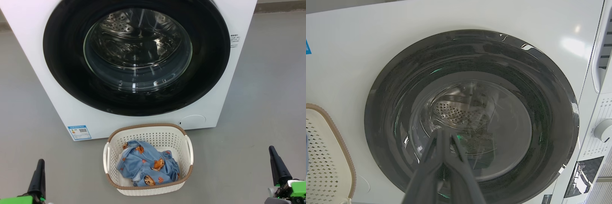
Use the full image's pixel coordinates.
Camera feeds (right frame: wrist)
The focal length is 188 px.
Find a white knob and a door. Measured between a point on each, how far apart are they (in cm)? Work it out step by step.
White knob: pixel (606, 130), depth ≈ 38.9 cm
Door: pixel (388, 120), depth ≈ 39.6 cm
Gap across the image ≈ 46.5 cm
Depth gap = 39.6 - 38.9 = 0.7 cm
Straight-line distance = √(gap across the image² + depth gap²) = √(46.5² + 0.7²) = 46.5 cm
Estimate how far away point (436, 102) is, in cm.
43.8
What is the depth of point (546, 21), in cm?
31.0
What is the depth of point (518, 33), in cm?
32.4
